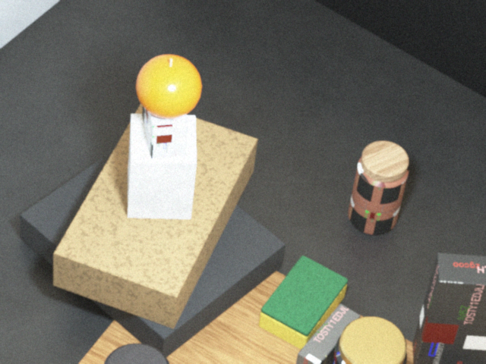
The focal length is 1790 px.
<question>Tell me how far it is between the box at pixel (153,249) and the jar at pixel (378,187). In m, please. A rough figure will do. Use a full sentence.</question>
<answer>The 3D distance between the box at pixel (153,249) and the jar at pixel (378,187) comes to 0.3 m.</answer>
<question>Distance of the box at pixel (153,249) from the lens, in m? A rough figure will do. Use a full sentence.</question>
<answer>Seen from the camera, the box at pixel (153,249) lies at a depth of 2.0 m.</answer>
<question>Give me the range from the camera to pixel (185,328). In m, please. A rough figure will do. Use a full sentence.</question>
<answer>The photo places pixel (185,328) at a depth of 2.1 m.</answer>
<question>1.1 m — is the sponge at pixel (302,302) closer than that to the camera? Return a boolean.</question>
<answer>false</answer>
